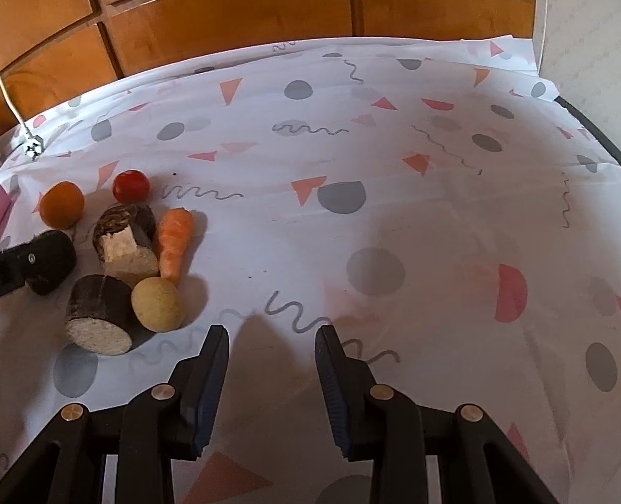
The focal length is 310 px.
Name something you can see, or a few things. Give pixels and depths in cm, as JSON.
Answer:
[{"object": "potato", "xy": [158, 303], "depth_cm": 12.6}]

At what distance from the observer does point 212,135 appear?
0.26 metres

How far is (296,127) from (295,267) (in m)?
0.15

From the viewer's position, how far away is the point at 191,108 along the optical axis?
0.29 metres

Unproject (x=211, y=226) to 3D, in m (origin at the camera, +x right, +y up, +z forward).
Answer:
(-0.060, 0.016, 0.181)

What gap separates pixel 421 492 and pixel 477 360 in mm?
90

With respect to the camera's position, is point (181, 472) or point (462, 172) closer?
point (181, 472)

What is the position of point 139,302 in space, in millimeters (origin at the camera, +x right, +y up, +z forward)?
(-77, -24, 124)

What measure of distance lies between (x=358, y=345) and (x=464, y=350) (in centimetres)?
4.9

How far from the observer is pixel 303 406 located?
0.11 metres

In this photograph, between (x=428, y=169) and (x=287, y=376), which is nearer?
(x=287, y=376)

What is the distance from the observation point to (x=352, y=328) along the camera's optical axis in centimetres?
13.5

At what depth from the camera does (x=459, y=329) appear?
12.9cm

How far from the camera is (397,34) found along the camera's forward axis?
0.39m

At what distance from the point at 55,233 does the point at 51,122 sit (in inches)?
14.82

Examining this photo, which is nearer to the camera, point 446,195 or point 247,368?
point 247,368

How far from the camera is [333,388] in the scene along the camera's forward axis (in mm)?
87

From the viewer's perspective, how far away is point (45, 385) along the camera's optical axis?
108mm
